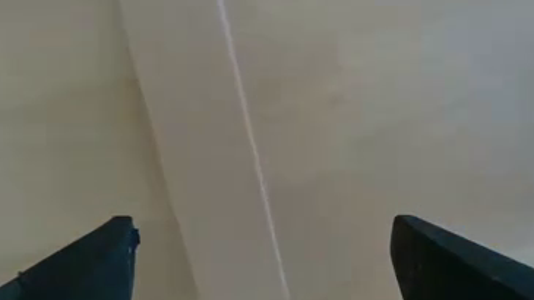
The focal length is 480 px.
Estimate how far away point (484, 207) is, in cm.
18.3
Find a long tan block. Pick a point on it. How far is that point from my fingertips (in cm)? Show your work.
Where the fingertips would meet: at (258, 239), depth ≈ 11.0 cm
Long tan block: at (199, 129), depth ≈ 16.1 cm
Ahead = object depth − fingertip depth = 16.1 − 11.0 = 5.1 cm
Right of the fingertips ≈ -1.5 cm
Down from the fingertips ≈ -2.8 cm
Total distance = √(ahead² + right² + down²) = √(5.1² + (-1.5)² + (-2.8)²) = 6.0 cm
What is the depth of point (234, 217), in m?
0.169
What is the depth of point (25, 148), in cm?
15.4
